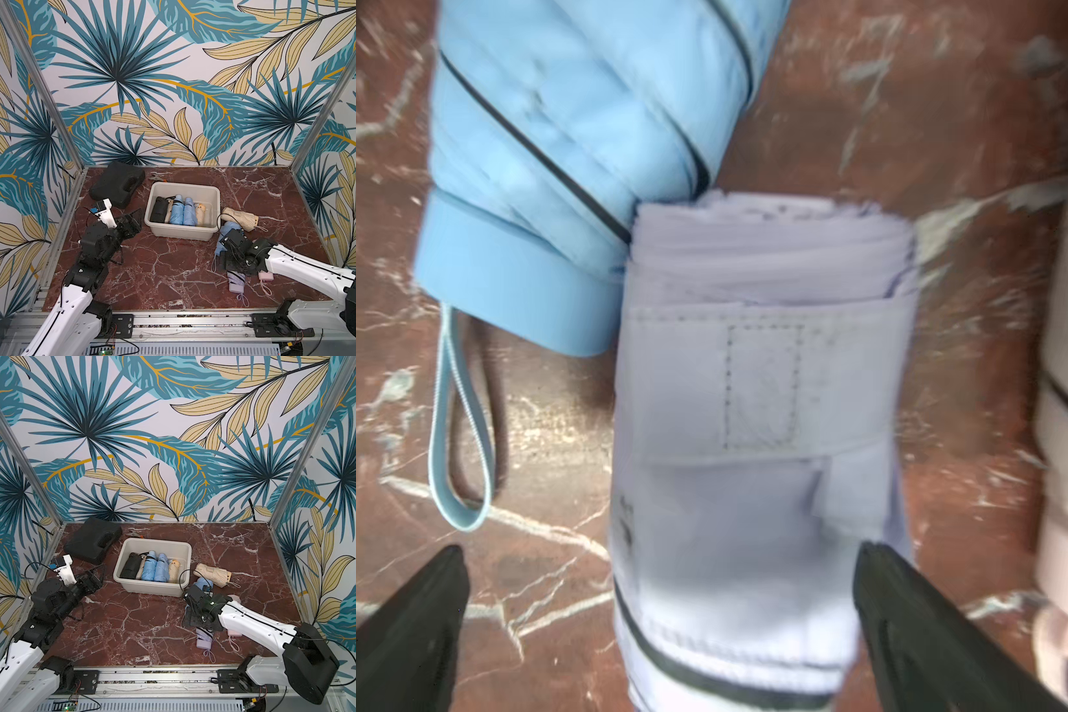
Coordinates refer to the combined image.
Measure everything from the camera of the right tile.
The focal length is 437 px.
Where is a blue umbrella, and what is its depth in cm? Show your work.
Location: (591, 102)
Endpoints: (430, 120), (725, 148)
Span in the image = √((725 - 430)² + (148 - 120)²) = 296 px
Real span ≈ 6.4 cm
Distance from the camera = focal length · real span / span in the image = 437 · 6.4 / 296 = 9.4 cm
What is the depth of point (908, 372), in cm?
12.8
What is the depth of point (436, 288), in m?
0.107
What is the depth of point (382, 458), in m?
0.146
